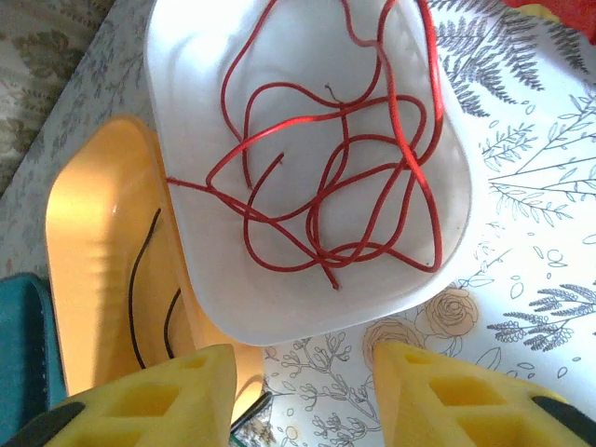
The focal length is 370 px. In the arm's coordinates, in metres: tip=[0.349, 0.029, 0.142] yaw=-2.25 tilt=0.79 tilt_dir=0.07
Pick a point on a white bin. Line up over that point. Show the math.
White bin: at (187, 56)
Going straight down, the gripper lands at: (436, 307)
Offset right in the picture ≈ -0.155 m
Offset up in the picture ≈ 0.179 m
Picture right, in the arm's axes = (cos(yaw), sin(yaw)) = (cos(-2.25), sin(-2.25)) = (-0.628, -0.778)
Picture up, in the arm's axes = (-sin(yaw), cos(yaw)) = (0.778, -0.628)
Move = offset right × picture right + offset up × picture up = -0.155 × (-0.628, -0.778) + 0.179 × (0.778, -0.628) = (0.237, 0.008) m
Goal = tip + move = (0.349, 0.029) + (0.237, 0.008) = (0.586, 0.037) m
Distance to move = √(0.237² + 0.008²) = 0.237 m
Lined up before moving (within 0.02 m)? 0.237 ≥ 0.02, so no
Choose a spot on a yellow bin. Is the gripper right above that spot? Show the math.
Yellow bin: at (85, 234)
Going straight down, the gripper lands at: (436, 307)
Offset right in the picture ≈ -0.300 m
Offset up in the picture ≈ 0.056 m
Picture right, in the arm's axes = (cos(yaw), sin(yaw)) = (cos(-2.25), sin(-2.25)) = (-0.628, -0.778)
Picture up, in the arm's axes = (-sin(yaw), cos(yaw)) = (0.778, -0.628)
Move = offset right × picture right + offset up × picture up = -0.300 × (-0.628, -0.778) + 0.056 × (0.778, -0.628) = (0.232, 0.198) m
Goal = tip + move = (0.349, 0.029) + (0.232, 0.198) = (0.581, 0.227) m
Distance to move = √(0.232² + 0.198²) = 0.305 m
Lined up (within 0.02 m)? 0.305 ≥ 0.02, so no
